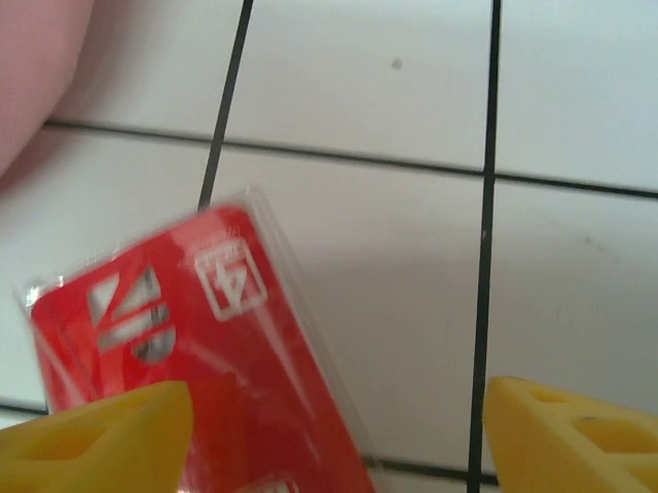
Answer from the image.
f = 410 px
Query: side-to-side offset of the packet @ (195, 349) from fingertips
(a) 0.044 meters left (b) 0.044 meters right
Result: a
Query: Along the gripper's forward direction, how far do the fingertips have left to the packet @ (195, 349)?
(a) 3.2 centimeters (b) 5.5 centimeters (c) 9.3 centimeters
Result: a
